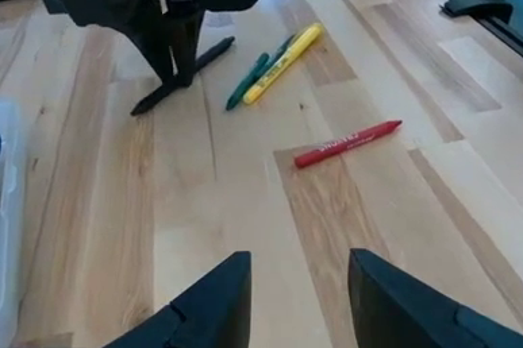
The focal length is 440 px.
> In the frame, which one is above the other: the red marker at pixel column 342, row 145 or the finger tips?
the red marker at pixel column 342, row 145
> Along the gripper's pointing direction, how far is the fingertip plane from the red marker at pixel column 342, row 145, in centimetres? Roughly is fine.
approx. 21 cm
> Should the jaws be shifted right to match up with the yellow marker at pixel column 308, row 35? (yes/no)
yes
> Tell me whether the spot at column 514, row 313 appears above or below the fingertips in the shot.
below
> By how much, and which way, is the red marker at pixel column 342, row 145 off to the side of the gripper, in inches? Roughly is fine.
2 in to the right
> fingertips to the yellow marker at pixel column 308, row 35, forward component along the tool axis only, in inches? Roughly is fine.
approx. 14 in
